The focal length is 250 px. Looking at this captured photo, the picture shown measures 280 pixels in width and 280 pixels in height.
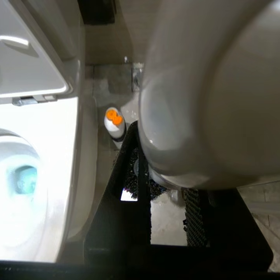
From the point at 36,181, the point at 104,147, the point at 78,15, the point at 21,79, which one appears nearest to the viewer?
the point at 21,79

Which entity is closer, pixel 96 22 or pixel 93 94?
pixel 96 22

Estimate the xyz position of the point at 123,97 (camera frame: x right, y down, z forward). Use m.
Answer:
(-0.070, -0.171, 1.015)

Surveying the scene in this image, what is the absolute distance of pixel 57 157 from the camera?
539 mm

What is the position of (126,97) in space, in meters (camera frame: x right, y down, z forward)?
(-0.057, -0.174, 1.014)

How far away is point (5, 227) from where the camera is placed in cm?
65.8

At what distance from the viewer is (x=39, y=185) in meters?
0.697

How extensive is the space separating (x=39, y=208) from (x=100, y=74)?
0.603 m

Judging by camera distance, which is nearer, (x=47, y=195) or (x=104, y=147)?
(x=47, y=195)

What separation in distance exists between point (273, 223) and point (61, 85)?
808mm

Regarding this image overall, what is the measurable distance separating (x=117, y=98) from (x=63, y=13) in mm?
565

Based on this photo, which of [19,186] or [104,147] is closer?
[19,186]

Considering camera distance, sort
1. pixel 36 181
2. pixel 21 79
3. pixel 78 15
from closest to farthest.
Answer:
pixel 21 79, pixel 78 15, pixel 36 181

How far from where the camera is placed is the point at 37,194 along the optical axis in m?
0.693

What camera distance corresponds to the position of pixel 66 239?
0.503 meters

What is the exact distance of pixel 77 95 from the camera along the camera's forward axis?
1.856 ft

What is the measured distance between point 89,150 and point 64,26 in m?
0.472

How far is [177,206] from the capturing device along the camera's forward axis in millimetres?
894

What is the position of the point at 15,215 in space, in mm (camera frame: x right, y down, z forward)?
(-338, 201, 676)

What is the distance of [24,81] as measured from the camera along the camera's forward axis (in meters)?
0.491

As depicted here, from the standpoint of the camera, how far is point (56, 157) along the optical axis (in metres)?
0.538

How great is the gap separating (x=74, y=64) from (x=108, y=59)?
0.459 metres

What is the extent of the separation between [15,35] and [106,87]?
2.137 ft
